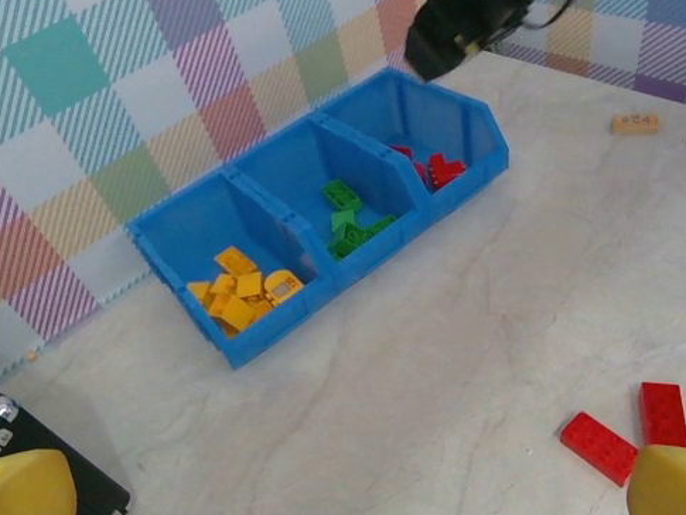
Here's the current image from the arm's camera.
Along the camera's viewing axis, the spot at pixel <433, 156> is 80.2 centimeters out.
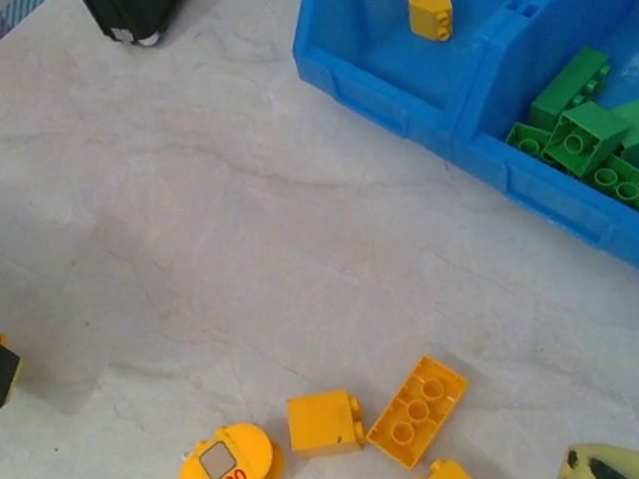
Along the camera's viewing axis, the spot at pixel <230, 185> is 49.8 centimeters out.
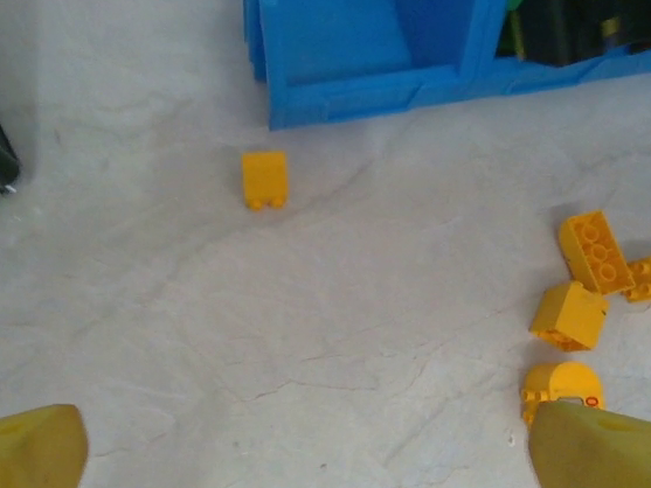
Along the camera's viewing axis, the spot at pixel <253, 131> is 36.7 centimeters out.
